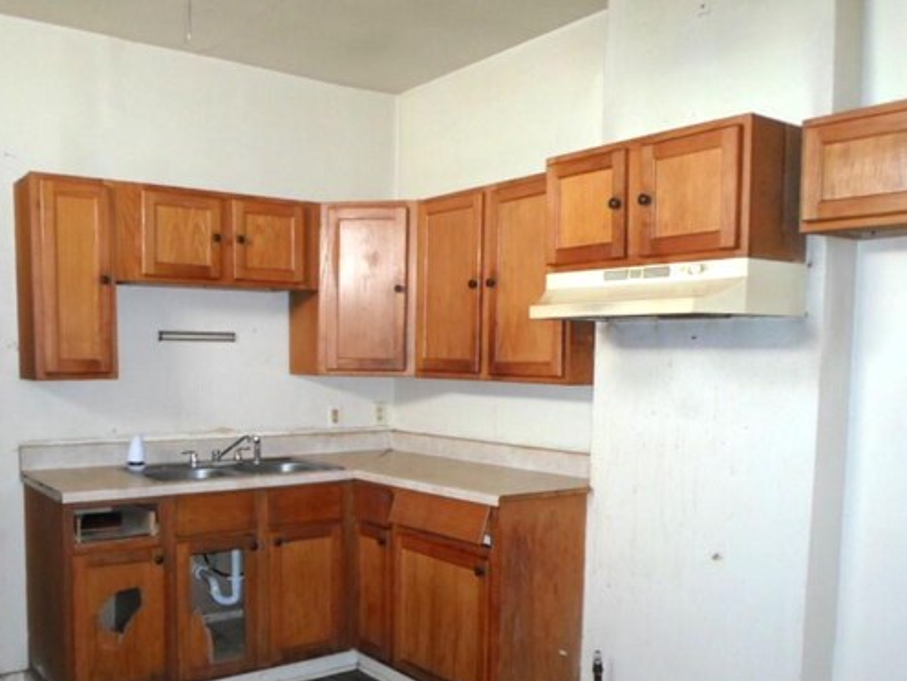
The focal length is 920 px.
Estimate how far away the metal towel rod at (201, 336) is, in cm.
420.3
